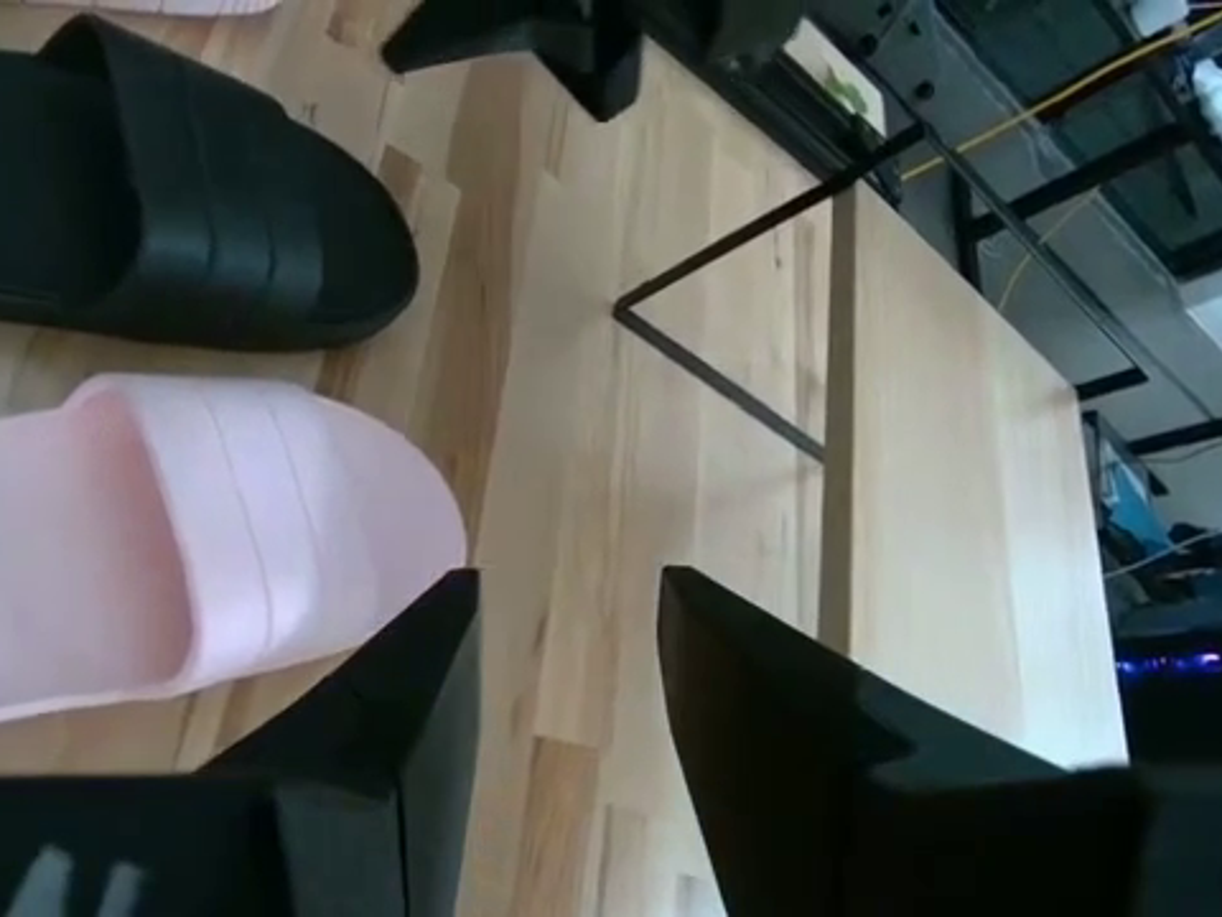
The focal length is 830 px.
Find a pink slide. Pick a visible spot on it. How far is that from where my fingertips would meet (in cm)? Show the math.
Where the fingertips would meet: pixel (582, 600), depth ≈ 10.9 cm
Pink slide: pixel (133, 546), depth ≈ 24.2 cm
Forward = object depth − fingertip depth = 24.2 − 10.9 = 13.3 cm
Right of the fingertips ≈ -11.9 cm
Down from the fingertips ≈ 0.7 cm
Total distance = √(forward² + right² + down²) = √(13.3² + (-11.9)² + 0.7²) = 17.9 cm
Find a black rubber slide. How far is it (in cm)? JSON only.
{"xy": [82, 189], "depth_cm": 26.8}
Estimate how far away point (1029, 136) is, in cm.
351.1
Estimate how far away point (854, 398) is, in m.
0.301
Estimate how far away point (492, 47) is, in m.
0.304
